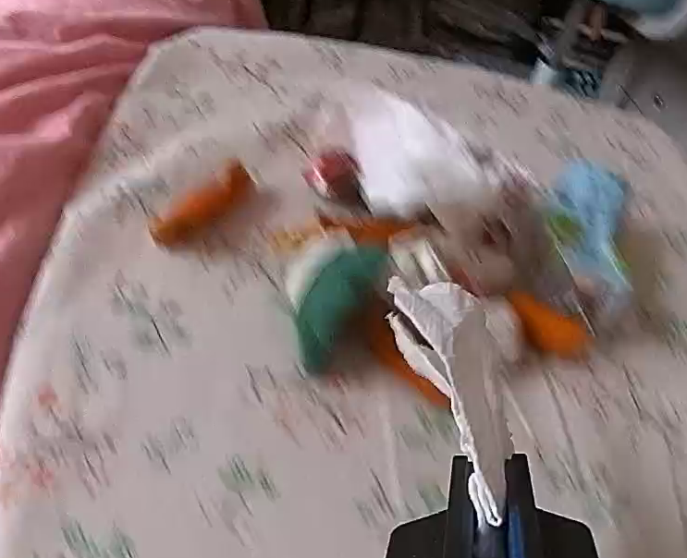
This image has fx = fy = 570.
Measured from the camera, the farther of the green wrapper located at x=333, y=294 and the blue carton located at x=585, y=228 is the blue carton.
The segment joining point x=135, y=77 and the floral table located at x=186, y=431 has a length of 282 millimeters.
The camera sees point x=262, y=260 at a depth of 290 millimeters.
